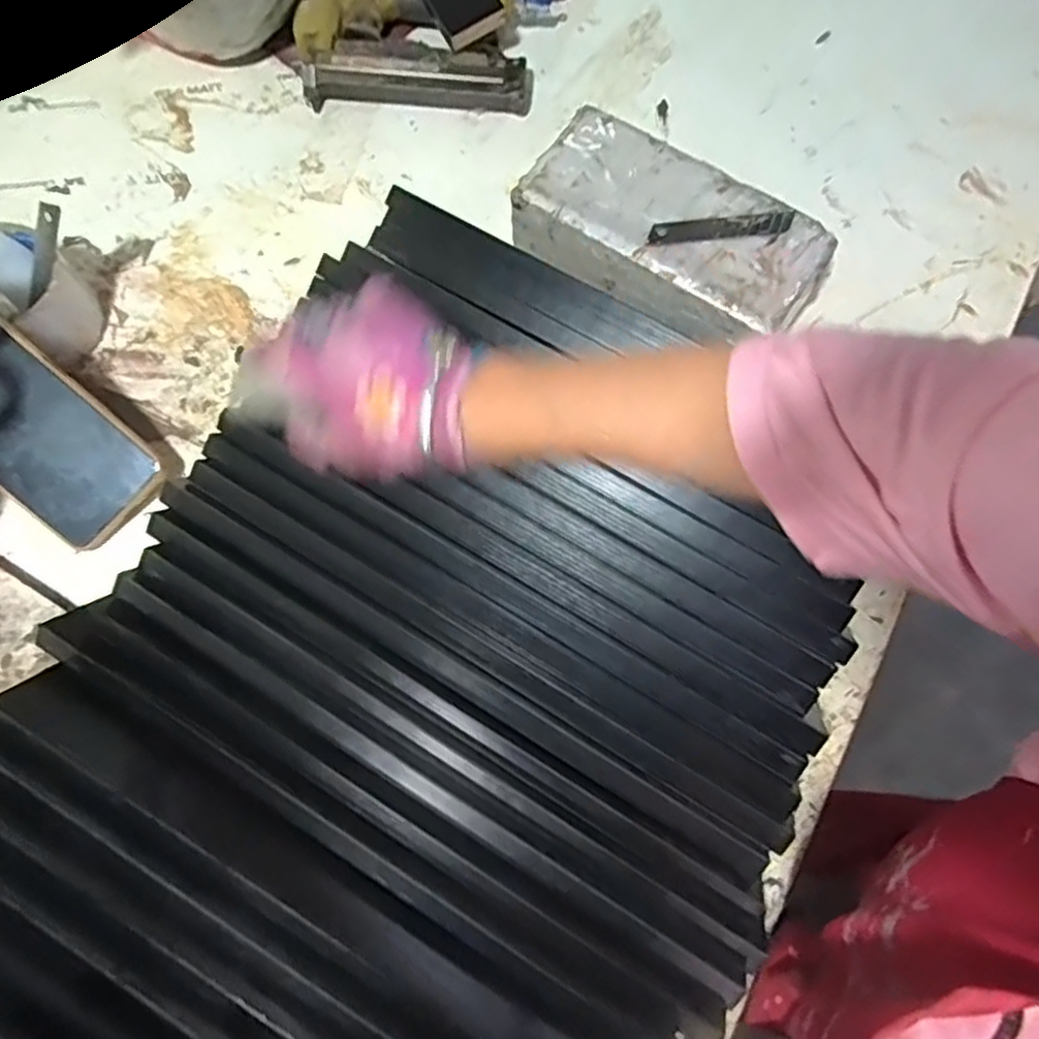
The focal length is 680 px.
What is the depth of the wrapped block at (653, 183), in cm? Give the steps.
Edges: (533, 164), (805, 310)
Actual size across the line of sight ≈ 22.1 cm
Size in the image = √((805 − 533)² + (310 − 164)²) = 309 px
Distance = focal length × actual size / size in the image = 680 × 22.1 / 309 = 48.6 cm
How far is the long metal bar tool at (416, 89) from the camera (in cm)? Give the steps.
Edges: (302, 89), (532, 90)
Actual size across the line of sight ≈ 19.0 cm
Size in the image = √((532 − 302)² + (90 − 89)²) = 230 px
Distance = focal length × actual size / size in the image = 680 × 19.0 / 230 = 56.2 cm
